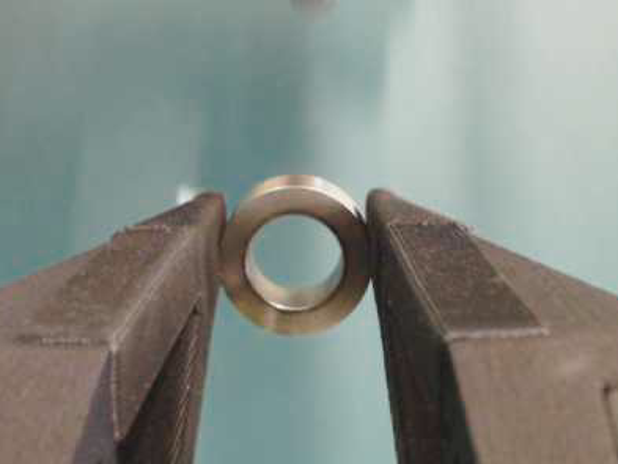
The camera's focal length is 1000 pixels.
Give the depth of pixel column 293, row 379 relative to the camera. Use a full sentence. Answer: Along the camera's viewing axis, pixel column 293, row 379 is 225 millimetres out.
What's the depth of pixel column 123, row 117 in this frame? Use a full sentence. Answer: Pixel column 123, row 117 has a depth from the camera of 246 millimetres.
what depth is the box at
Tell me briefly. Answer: I can't find the box in this picture.
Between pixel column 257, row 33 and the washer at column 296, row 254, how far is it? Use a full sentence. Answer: A straight line from the washer at column 296, row 254 to pixel column 257, row 33 would be 63 millimetres long.
